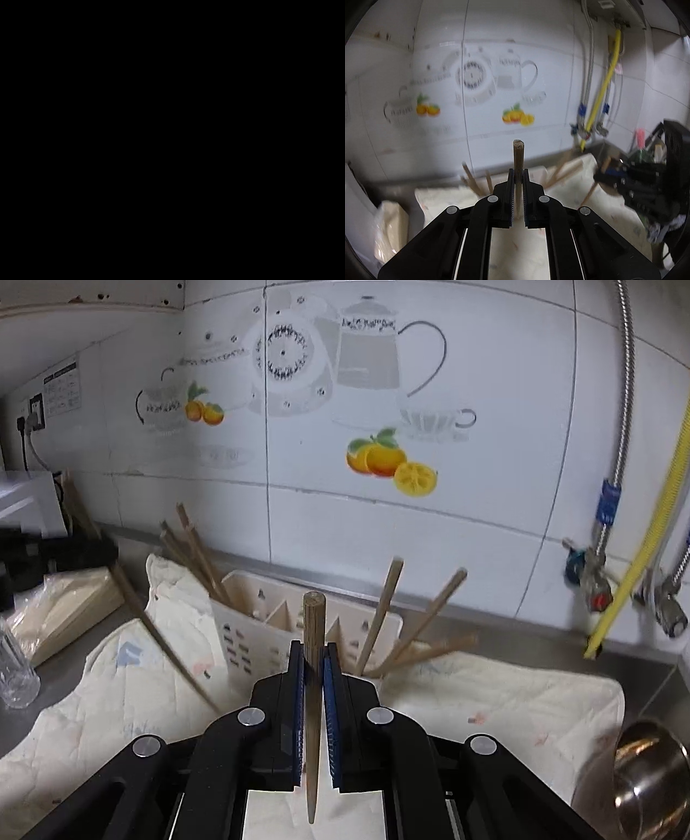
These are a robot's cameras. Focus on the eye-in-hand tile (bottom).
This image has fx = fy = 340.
- I need to know which of the white utensil holder located at 250,622 and the quilted cloth located at 501,710 is farther from the camera.
- The quilted cloth is the more distant one.
- How far into the scene is the bag-wrapped block located at 64,601, counting from the camera? Use centimetres. A rough figure will do.
- Around 42 centimetres.
- Taking depth into account, what's the distance between the quilted cloth located at 501,710 and the spot at 182,383? Use centimetres. A rough figure will do.
- They're about 60 centimetres apart.
- Can you measure the white utensil holder located at 250,622 to the bag-wrapped block located at 64,601? Use centimetres. A rough figure will do.
- Roughly 39 centimetres in a straight line.
- Which is the closer of the two, the spot at 461,607 or the spot at 510,491?
- The spot at 510,491, I think.
